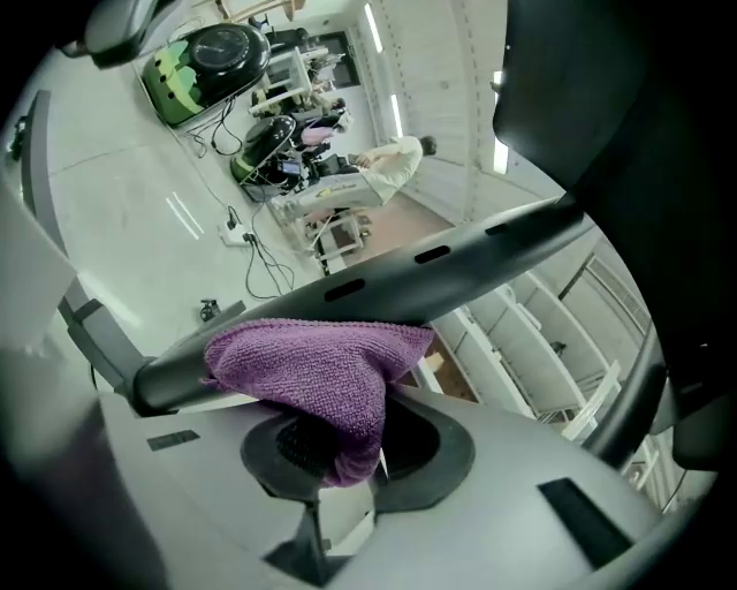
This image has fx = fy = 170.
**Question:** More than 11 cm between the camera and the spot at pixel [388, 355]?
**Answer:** no

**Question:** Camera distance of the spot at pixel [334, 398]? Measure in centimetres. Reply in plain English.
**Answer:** The camera is separated from the spot at pixel [334, 398] by 6.1 cm.

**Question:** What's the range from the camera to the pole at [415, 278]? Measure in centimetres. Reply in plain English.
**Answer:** The pole at [415, 278] lies at roughly 8.1 cm from the camera.

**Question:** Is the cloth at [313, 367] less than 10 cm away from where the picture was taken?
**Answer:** yes

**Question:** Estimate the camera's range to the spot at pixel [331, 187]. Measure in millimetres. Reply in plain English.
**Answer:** The distance between the lens and the spot at pixel [331, 187] is 1269 mm.

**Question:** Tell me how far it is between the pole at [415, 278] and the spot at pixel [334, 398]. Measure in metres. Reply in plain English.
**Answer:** A straight line from the pole at [415, 278] to the spot at pixel [334, 398] would be 0.063 m long.

